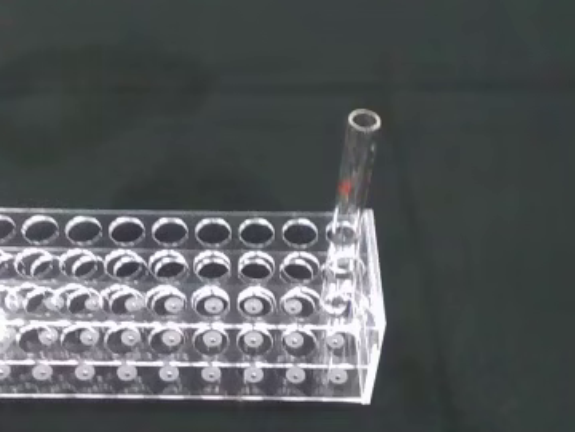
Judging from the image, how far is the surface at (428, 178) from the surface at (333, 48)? 0.152 m
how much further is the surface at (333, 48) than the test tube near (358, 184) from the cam 0.250 m
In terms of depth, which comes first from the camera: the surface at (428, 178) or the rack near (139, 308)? the rack near (139, 308)
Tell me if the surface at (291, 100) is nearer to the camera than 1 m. yes
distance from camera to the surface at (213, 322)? 0.530 m
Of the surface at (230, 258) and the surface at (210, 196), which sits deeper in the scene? the surface at (210, 196)
